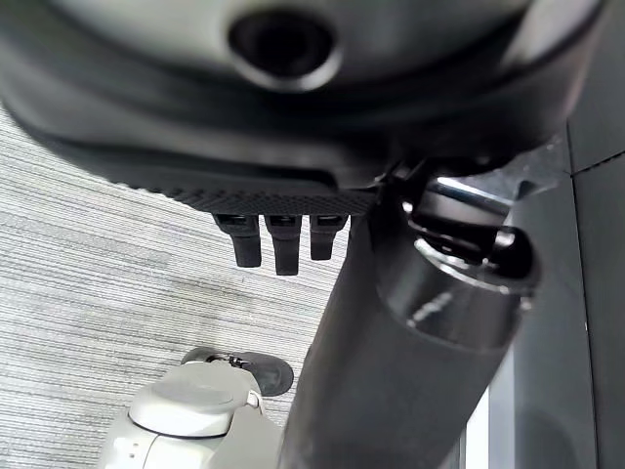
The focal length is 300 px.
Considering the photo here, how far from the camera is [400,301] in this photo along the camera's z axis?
71mm

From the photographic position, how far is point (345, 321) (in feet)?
0.28

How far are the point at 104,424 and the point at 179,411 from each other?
38.4cm

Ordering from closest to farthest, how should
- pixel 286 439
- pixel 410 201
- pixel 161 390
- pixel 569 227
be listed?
pixel 410 201, pixel 286 439, pixel 161 390, pixel 569 227

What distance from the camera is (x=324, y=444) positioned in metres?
0.10

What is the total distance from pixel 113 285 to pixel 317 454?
1.646ft

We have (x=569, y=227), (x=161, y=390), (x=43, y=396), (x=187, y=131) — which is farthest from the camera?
(x=569, y=227)

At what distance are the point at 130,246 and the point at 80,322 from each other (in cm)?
13.4

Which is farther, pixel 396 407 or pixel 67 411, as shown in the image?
pixel 67 411

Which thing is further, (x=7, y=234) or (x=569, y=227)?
(x=569, y=227)

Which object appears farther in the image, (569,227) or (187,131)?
(569,227)

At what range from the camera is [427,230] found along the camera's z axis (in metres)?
0.07

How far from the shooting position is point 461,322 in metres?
0.07

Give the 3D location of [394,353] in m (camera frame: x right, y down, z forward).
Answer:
(0.017, 0.027, 0.075)

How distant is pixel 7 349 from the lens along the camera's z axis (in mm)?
418

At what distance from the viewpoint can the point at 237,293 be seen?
0.53 meters

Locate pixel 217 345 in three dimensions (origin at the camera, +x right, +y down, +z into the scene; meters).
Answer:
(-0.188, 0.171, 0.509)

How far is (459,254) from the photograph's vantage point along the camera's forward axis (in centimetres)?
7.3

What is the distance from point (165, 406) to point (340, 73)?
23.6 cm

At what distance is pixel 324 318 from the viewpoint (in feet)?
0.33

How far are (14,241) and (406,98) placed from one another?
0.62 meters

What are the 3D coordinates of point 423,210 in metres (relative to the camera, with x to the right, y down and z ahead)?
(0.024, -0.009, 0.072)

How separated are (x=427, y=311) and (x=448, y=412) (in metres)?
0.03
